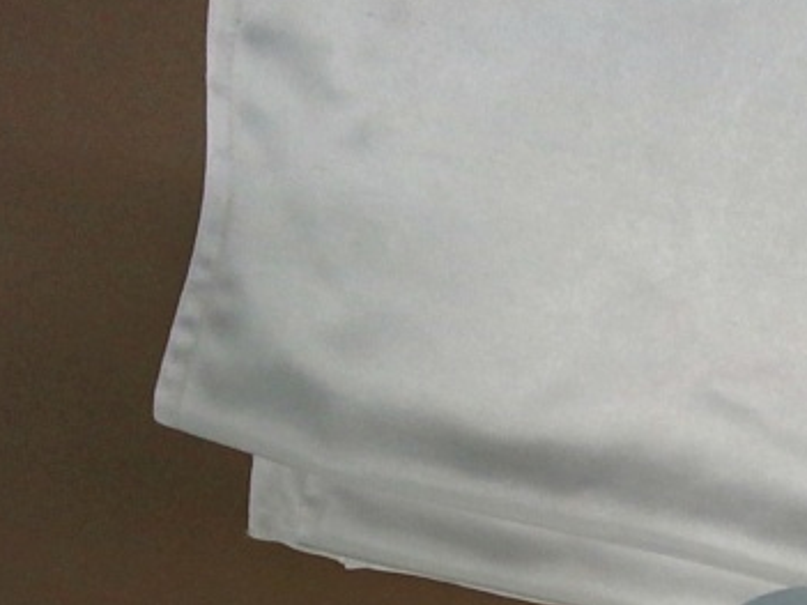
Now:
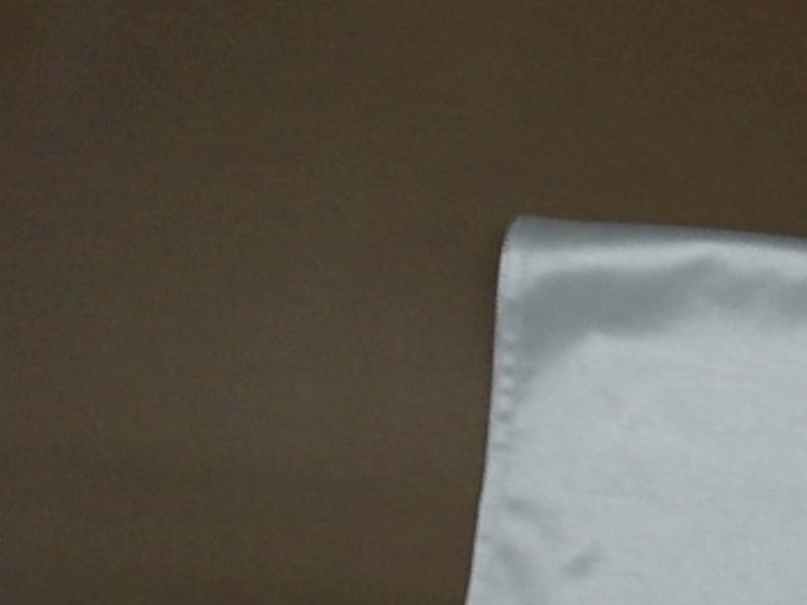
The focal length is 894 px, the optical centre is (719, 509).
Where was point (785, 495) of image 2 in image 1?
[668, 34]
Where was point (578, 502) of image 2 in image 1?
[353, 34]
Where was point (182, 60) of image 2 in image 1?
out of view
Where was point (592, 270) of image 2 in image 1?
out of view
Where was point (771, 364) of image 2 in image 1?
out of view
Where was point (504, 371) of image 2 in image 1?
out of view
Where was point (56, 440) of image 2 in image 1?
out of view
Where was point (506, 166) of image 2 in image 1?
out of view
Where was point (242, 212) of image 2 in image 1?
out of view
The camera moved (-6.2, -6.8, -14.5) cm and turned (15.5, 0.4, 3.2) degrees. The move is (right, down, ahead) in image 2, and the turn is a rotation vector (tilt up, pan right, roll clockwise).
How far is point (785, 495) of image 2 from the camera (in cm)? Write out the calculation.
In image 1: (668, 34)
Lens distortion: small
With the camera's turn undone = (668, 34) rotated by (-15.5, -0.4, -3.2) degrees = (649, 314)
Shift in y = 314 - 495 = -181 px
Pixels from centre = 314 - 509 = -195 px
Depth = (focal length * move down - pixels from centre * move ahead) / shift = (894 * (-6.8) - (-195) * (-14.5)) / (-181) = (-6079.2 - 2827.5) / (-181) = -8906.7 / (-181) = 49.2 cm
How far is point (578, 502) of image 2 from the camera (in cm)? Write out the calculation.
In image 1: (353, 34)
Lens distortion: small
With the camera's turn undone = (353, 34) rotated by (-15.5, -0.4, -3.2) degrees = (363, 329)
Shift in x = 363 - 578 = -215 px
Pixels from centre = 363 - 719 = -356 px
Depth = (focal length * move right - pixels from centre * move ahead) / shift = (894 * (-6.2) - (-356) * (-14.5)) / (-215) = (-5542.8 - 5162) / (-215) = -10704.8 / (-215) = 49.8 cm
